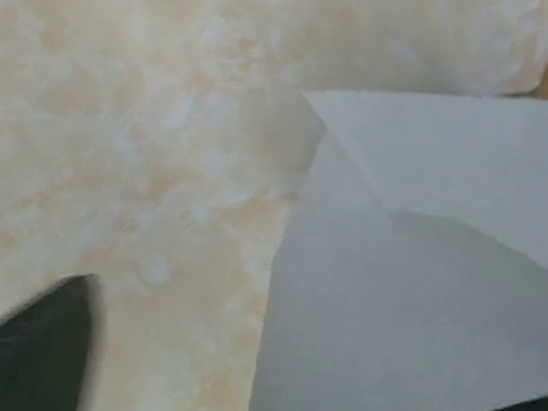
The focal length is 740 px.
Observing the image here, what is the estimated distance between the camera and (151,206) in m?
0.377

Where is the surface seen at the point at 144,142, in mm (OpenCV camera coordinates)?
(-68, -33, 380)

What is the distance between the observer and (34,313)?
120 mm

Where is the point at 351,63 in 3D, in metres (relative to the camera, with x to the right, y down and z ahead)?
(0.043, -0.079, 0.413)

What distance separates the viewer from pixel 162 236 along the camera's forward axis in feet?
1.232

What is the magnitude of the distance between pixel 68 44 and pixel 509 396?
0.329 m

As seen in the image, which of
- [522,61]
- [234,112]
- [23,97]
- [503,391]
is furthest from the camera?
[522,61]

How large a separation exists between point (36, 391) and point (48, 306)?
0.053 feet

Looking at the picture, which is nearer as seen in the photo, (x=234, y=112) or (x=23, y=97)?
(x=23, y=97)

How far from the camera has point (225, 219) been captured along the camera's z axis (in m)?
0.384

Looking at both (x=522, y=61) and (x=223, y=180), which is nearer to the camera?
(x=223, y=180)

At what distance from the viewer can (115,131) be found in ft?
1.240

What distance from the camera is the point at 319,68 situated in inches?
16.06

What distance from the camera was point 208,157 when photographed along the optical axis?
387 mm

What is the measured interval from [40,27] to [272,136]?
0.133 metres

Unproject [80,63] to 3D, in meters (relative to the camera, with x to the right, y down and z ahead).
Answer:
(-0.101, -0.074, 0.378)

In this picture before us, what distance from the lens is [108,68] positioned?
0.381 metres

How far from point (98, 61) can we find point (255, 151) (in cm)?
9.4

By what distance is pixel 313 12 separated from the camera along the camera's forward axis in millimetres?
412

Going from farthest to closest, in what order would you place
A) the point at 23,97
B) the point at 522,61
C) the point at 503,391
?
the point at 522,61 > the point at 23,97 > the point at 503,391

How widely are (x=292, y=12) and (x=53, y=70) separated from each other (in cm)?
13.4

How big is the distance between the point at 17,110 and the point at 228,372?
170 millimetres

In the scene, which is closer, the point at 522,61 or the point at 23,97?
the point at 23,97
